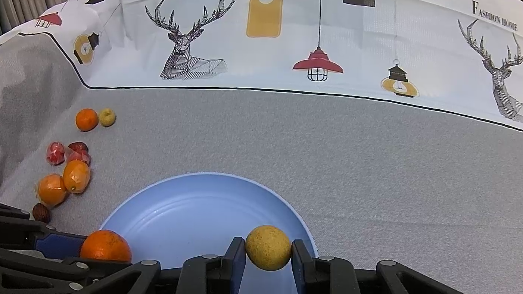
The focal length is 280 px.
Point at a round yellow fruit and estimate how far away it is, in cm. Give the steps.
Location: (268, 248)
Edges: (268, 225), (268, 271)
Size in the image = 271 - 225 = 46 px
Physical size: about 2.4 cm
Distance = focal length * physical size / size in the image = 280 * 2.4 / 46 = 14.6 cm
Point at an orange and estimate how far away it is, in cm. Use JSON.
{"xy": [106, 246], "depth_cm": 15.5}
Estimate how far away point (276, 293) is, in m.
0.208
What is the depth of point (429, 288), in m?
0.071
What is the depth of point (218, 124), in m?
0.356
